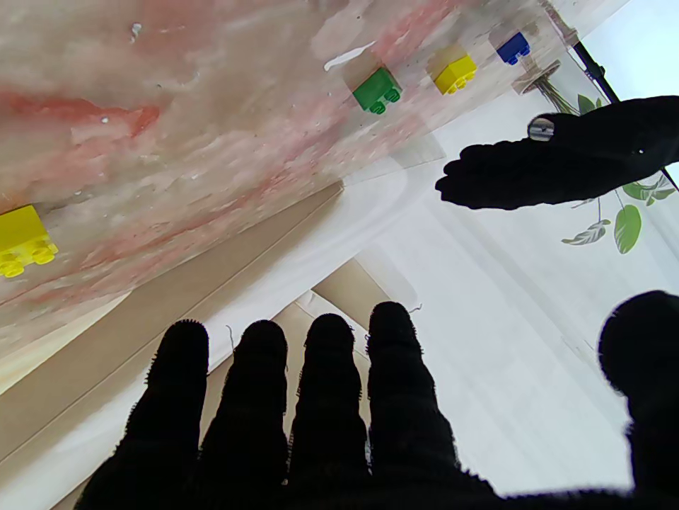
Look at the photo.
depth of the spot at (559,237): 78.9 cm
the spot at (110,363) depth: 44.9 cm
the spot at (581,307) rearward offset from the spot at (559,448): 10.9 cm
